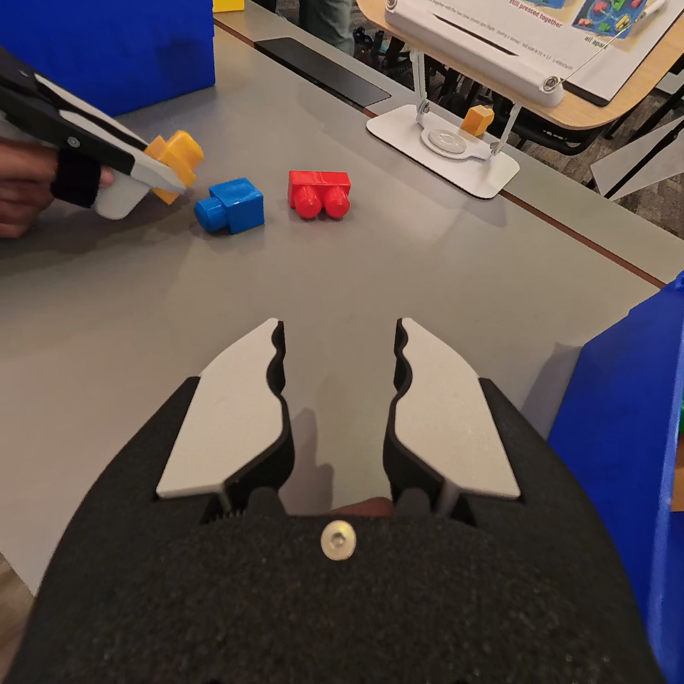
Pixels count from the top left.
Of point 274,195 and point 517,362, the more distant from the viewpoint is point 274,195.
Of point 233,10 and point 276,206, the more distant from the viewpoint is point 233,10.
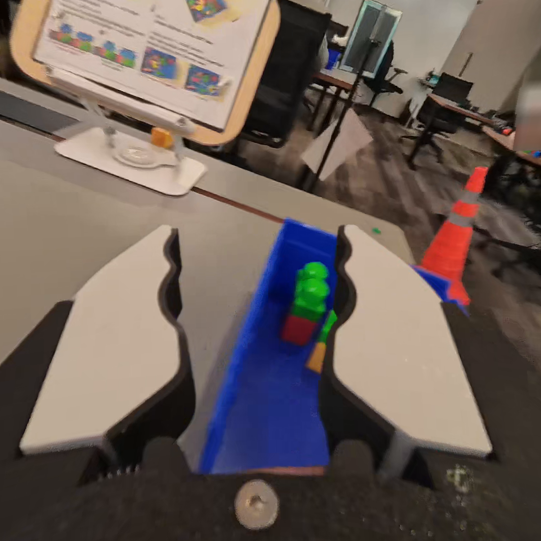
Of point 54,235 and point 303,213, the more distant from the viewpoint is point 303,213.
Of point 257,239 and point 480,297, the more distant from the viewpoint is point 480,297.
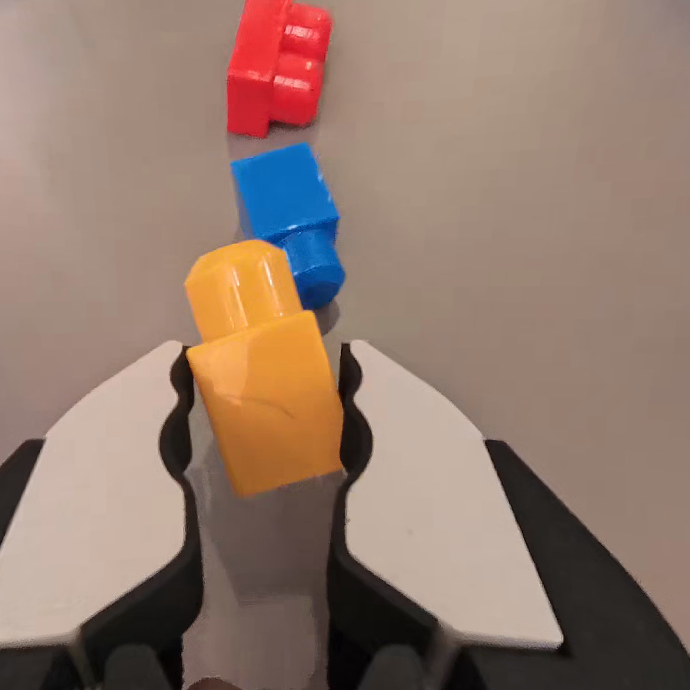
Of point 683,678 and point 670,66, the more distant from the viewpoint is point 670,66.
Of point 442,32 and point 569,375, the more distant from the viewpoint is point 442,32.
